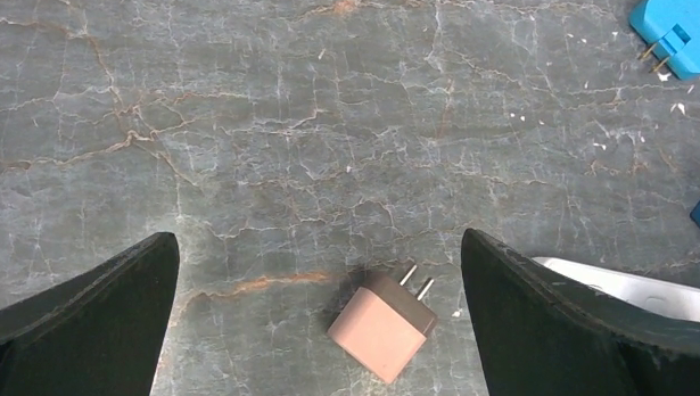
depth at the spot at pixel (301, 46): 12 inches
farther from lens, the spot at pixel (212, 395) or the spot at pixel (509, 355): the spot at pixel (212, 395)
the spot at pixel (87, 247) range from camera: 10 inches
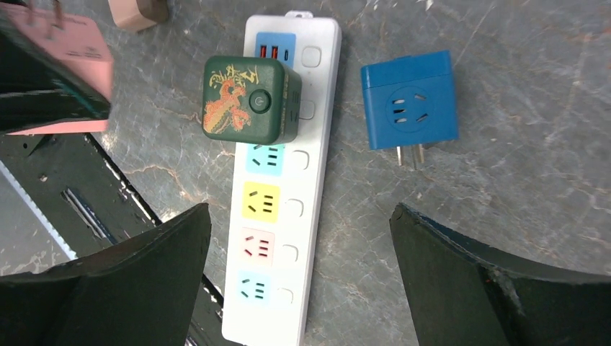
depth at the spot at pixel (164, 81): 12 inches
the spot at pixel (386, 189) range from camera: 11 inches
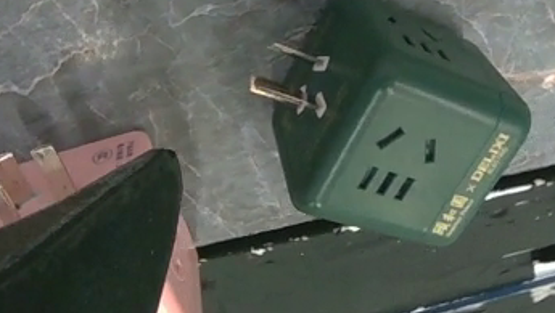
depth at the spot at pixel (502, 84): 8 inches
the spot at pixel (8, 249) range from camera: 4 inches
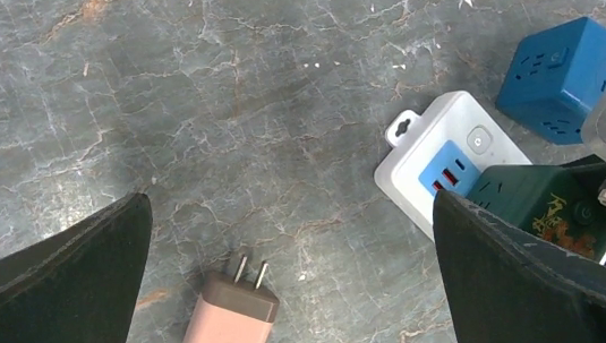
depth at the spot at pixel (202, 337): 10 inches
the spot at pixel (375, 170) range from camera: 13 inches
